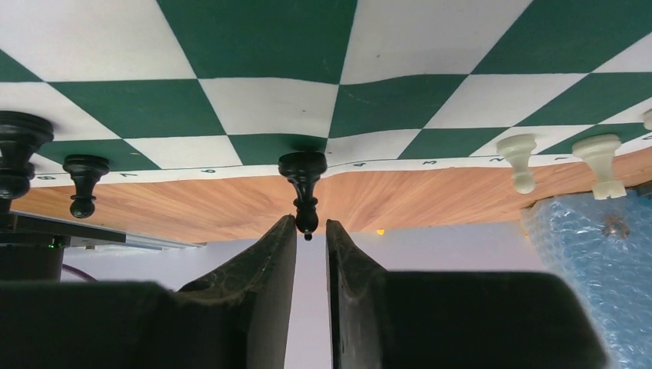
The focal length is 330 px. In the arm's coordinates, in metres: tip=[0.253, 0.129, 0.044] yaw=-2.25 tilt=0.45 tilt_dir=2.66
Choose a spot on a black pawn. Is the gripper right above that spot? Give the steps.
Black pawn: pixel (87, 167)
Going straight down, the gripper lands at: (304, 161)
Gap right in the picture ≈ -0.085 m
Gap up in the picture ≈ 0.025 m
Picture right, in the arm's axes = (cos(yaw), sin(yaw)) = (cos(-2.25), sin(-2.25)) = (-0.628, -0.778)
Picture up, in the arm's axes = (-sin(yaw), cos(yaw)) = (0.778, -0.628)
Move = gap right * picture right + gap up * picture up = -0.085 * (-0.628, -0.778) + 0.025 * (0.778, -0.628) = (0.073, 0.050) m
Target = tip + move = (0.253, 0.129) + (0.073, 0.050) = (0.326, 0.179) m
Distance to move = sqrt(0.073^2 + 0.050^2) = 0.088 m
Lined up (within 0.02 m)? 0.088 >= 0.02, so no
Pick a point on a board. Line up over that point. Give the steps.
Board: pixel (186, 88)
Going straight down, the gripper lands at: (304, 161)
Gap right in the picture ≈ -0.027 m
Gap up in the picture ≈ 0.070 m
Picture right, in the arm's axes = (cos(yaw), sin(yaw)) = (cos(-2.25), sin(-2.25)) = (-0.628, -0.778)
Picture up, in the arm's axes = (-sin(yaw), cos(yaw)) = (0.778, -0.628)
Move = gap right * picture right + gap up * picture up = -0.027 * (-0.628, -0.778) + 0.070 * (0.778, -0.628) = (0.071, -0.023) m
Target = tip + move = (0.253, 0.129) + (0.071, -0.023) = (0.324, 0.106) m
Distance to move = sqrt(0.071^2 + (-0.023)^2) = 0.075 m
Already lined up (within 0.02 m)? 0.075 >= 0.02, so no
